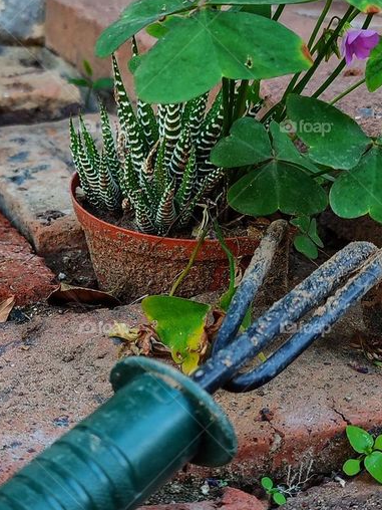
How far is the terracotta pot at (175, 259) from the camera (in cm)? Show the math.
Edges: (69, 185), (258, 246)
Actual size: about 8.8 cm
Size in the image = sqrt((258 - 69)^2 + (246 - 185)^2) = 199 px
Focal length: about 1190 px
Distance = focal length * actual size / size in the image = 1190 * 8.8 / 199 = 52.6 cm
